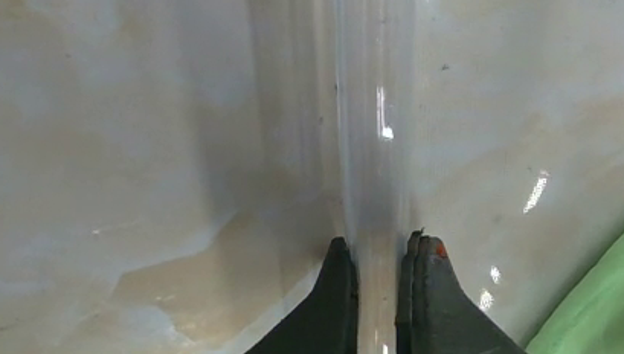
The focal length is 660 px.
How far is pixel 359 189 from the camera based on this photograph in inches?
5.74

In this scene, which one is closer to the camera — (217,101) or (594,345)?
(217,101)

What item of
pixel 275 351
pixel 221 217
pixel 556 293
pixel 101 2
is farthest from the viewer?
pixel 556 293

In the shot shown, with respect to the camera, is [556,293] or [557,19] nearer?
[557,19]

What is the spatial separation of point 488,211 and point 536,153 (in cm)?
1.8

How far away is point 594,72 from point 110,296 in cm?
11.9

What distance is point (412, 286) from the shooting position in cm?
11.4

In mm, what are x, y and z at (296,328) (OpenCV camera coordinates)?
(-2, 21, 93)

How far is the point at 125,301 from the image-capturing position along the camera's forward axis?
0.141m

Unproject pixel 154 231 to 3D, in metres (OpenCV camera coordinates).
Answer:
(-0.031, 0.011, 0.135)

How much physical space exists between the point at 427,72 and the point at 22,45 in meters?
0.075

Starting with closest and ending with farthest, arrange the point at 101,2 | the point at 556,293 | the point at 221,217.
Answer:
the point at 101,2
the point at 221,217
the point at 556,293

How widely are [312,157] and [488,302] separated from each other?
72 millimetres

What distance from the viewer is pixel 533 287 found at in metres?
0.179

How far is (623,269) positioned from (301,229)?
95 mm

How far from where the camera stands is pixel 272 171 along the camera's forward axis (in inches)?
5.39

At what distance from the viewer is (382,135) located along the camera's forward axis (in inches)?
5.53

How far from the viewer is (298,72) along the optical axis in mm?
128

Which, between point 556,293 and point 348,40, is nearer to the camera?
point 348,40

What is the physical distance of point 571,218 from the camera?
0.171 metres

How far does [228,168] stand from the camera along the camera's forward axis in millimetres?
134

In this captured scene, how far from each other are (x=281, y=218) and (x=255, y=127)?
23 millimetres

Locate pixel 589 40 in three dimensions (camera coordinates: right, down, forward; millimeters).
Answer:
(64, -32, 145)
